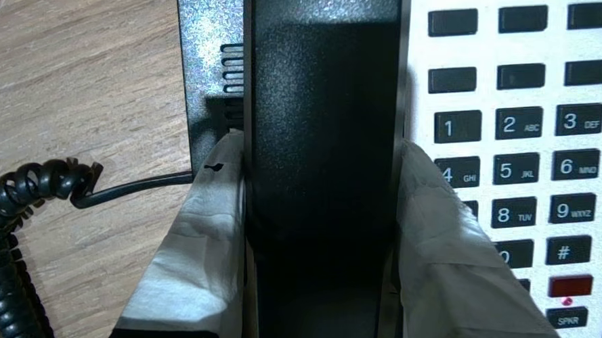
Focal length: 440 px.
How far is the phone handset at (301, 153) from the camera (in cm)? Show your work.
Physical span: about 3.7 cm
Endpoints: (249, 152), (391, 157)
Span in pixels = sqrt((391 - 249)^2 + (157 - 152)^2) = 142 px
Distance = focal length * physical span / span in pixels = 440 * 3.7 / 142 = 11.5 cm
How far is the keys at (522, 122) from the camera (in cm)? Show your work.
Physical span: about 1.5 cm
Endpoints: (495, 124), (541, 121)
Span in pixels = sqrt((541 - 495)^2 + (124 - 121)^2) = 46 px
Distance = focal length * physical span / span in pixels = 440 * 1.5 / 46 = 14.3 cm
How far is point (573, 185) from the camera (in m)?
0.145
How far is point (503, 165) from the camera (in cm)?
14.3
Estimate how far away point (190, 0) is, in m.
0.158
